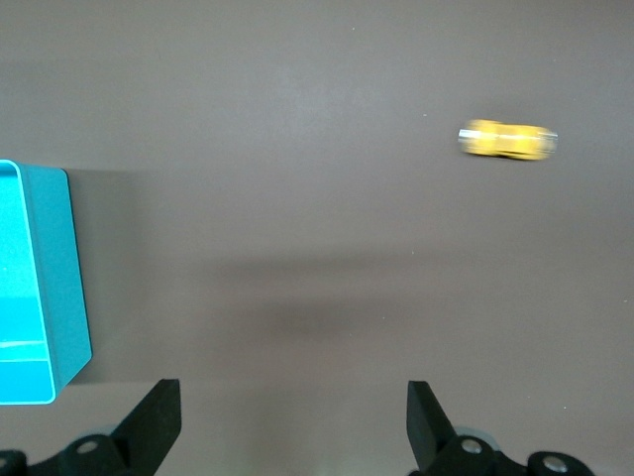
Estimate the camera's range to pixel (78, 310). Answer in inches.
Roughly 22.6 inches.
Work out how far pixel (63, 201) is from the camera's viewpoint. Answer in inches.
21.4 inches from the camera.
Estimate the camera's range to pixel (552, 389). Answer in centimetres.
Estimated at 61.9 centimetres.
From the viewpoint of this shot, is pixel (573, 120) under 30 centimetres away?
No.
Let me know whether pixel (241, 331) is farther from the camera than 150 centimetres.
No.
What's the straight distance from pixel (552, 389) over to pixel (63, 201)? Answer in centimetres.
Roughly 80.4 centimetres in a straight line.
